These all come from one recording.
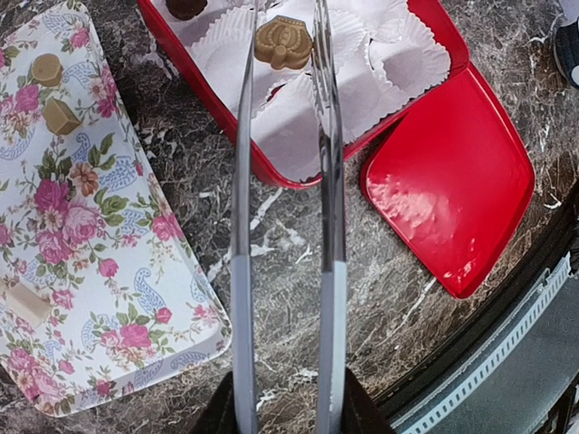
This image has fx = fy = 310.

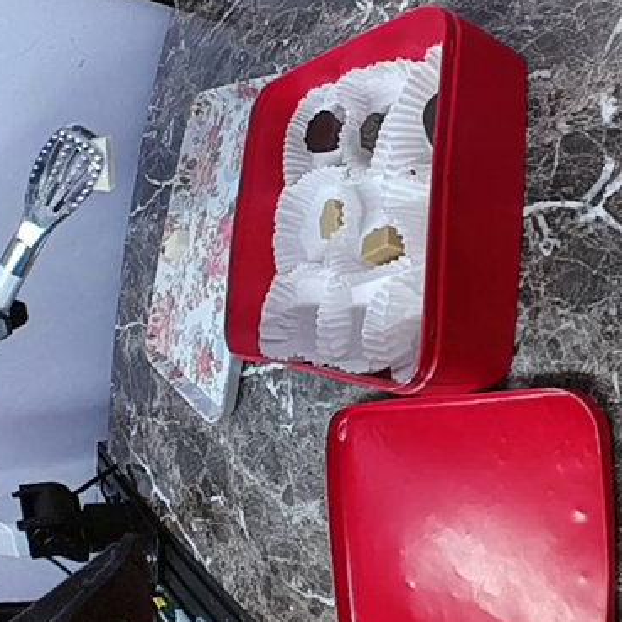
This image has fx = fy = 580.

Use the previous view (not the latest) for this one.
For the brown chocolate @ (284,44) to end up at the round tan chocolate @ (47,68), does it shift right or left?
left
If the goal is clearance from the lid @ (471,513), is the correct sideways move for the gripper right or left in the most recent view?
left
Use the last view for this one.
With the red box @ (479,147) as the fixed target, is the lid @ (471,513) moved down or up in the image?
up
